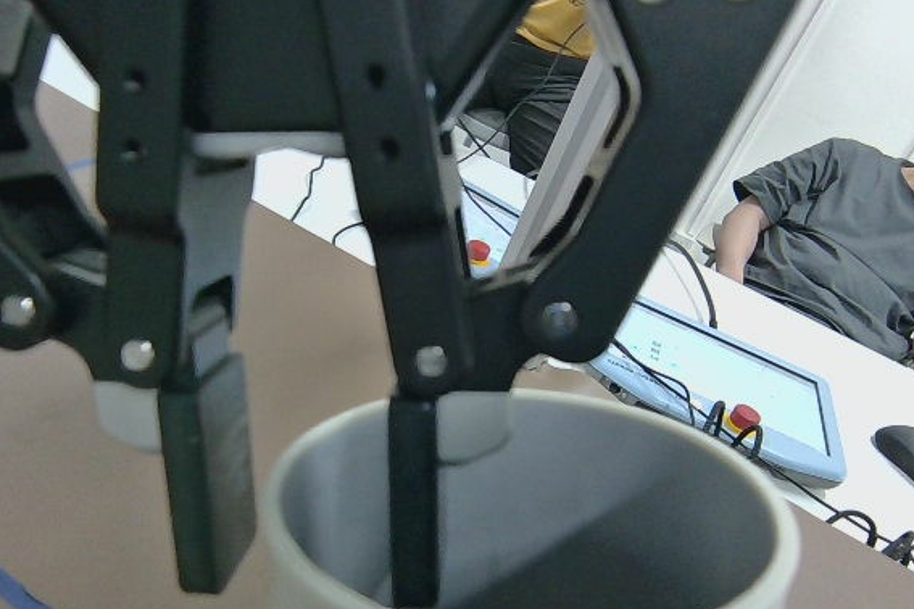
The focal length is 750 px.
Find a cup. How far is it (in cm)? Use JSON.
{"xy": [619, 551], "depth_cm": 16.1}
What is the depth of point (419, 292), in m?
0.103
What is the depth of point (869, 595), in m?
0.529
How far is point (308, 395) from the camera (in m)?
0.509
